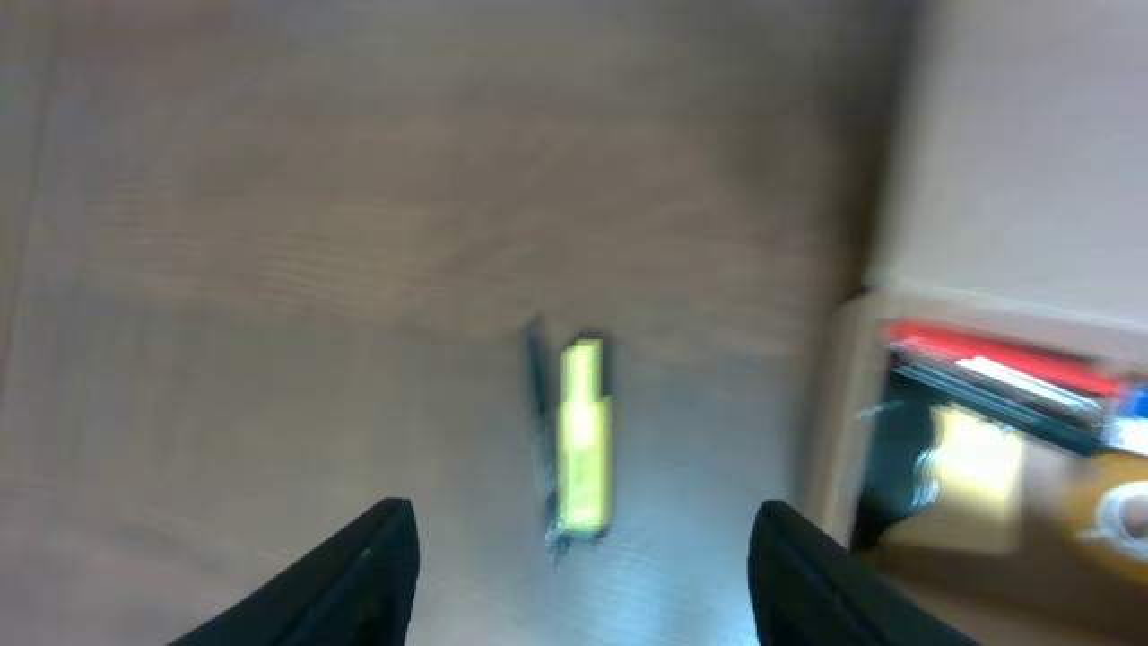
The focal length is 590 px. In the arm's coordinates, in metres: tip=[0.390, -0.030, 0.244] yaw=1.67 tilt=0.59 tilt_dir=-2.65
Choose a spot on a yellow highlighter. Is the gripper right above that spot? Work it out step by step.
Yellow highlighter: at (583, 447)
Spot straight below the gripper: (682, 417)
Error right in the image ≈ -0.056 m
Error up in the image ≈ -0.019 m
Image right, in the arm's axes = (cos(yaw), sin(yaw)) = (cos(1.67), sin(1.67)) = (-0.099, 0.995)
Image up, in the arm's axes = (-sin(yaw), cos(yaw)) = (-0.995, -0.099)
Move = error right · image right + error up · image up = -0.056 · (-0.099, 0.995) + (-0.019) · (-0.995, -0.099) = (0.024, -0.054) m
Target = tip + move = (0.390, -0.030) + (0.024, -0.054) = (0.414, -0.084) m
Length of the move = √(0.024² + (-0.054)²) = 0.059 m
Lined up (within 0.02 m)? 0.059 ≥ 0.02, so no
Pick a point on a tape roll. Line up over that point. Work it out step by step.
Tape roll: at (1105, 499)
Spot straight below the gripper: (682, 417)
Error right in the image ≈ 0.200 m
Error up in the image ≈ -0.031 m
Image right, in the arm's axes = (cos(yaw), sin(yaw)) = (cos(1.67), sin(1.67)) = (-0.099, 0.995)
Image up, in the arm's axes = (-sin(yaw), cos(yaw)) = (-0.995, -0.099)
Move = error right · image right + error up · image up = 0.200 · (-0.099, 0.995) + (-0.031) · (-0.995, -0.099) = (0.011, 0.202) m
Target = tip + move = (0.390, -0.030) + (0.011, 0.202) = (0.401, 0.172) m
Length of the move = √(0.011² + 0.202²) = 0.202 m
Already lined up (within 0.02 m)? 0.202 ≥ 0.02, so no
